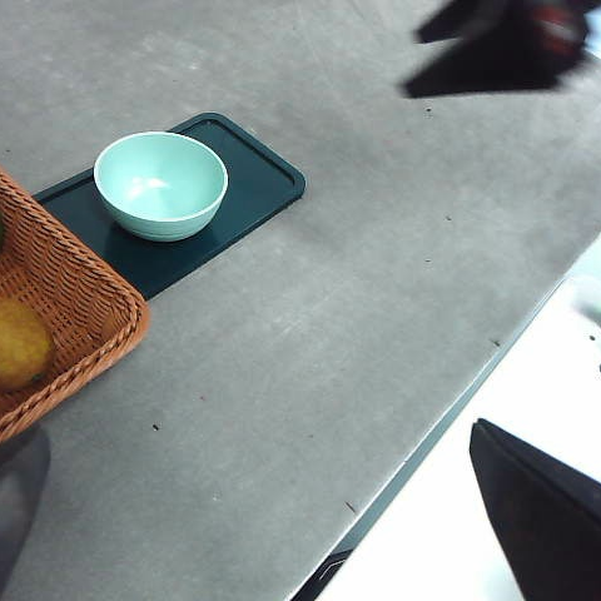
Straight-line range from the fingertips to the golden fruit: 330 millimeters.
